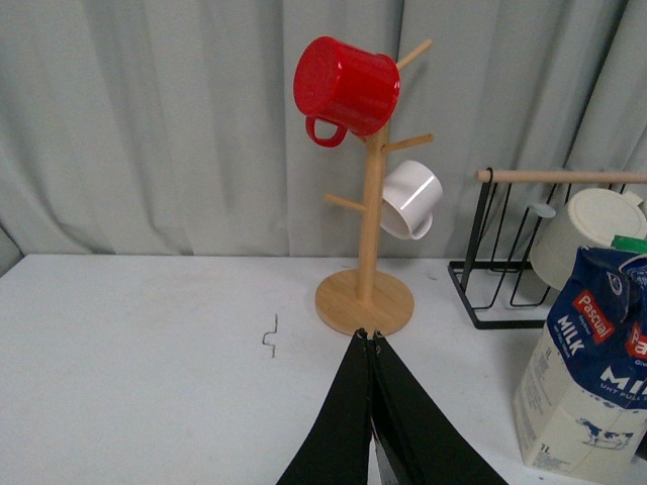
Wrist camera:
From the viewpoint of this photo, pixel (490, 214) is 54cm away.
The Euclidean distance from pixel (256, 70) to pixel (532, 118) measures 32cm.
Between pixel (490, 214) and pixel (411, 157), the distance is 14cm.
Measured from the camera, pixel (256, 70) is 44cm away.
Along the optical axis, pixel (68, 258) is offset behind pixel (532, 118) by 13cm.
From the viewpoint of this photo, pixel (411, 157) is 49cm away.
